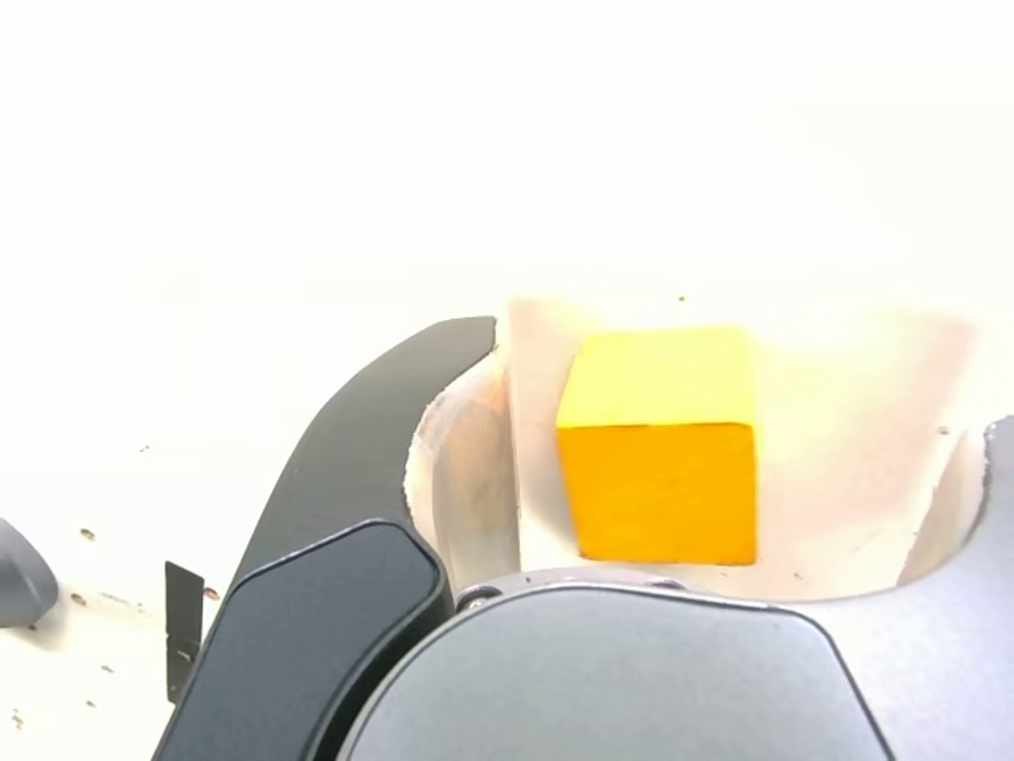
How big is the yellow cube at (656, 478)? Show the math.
Physical size ≈ 5.4 cm
Edges: (656, 332), (656, 562)
Apparent size = 562 - 332 = 230 px
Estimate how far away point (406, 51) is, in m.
0.138
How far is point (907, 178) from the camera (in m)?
0.125
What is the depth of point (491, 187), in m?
0.149
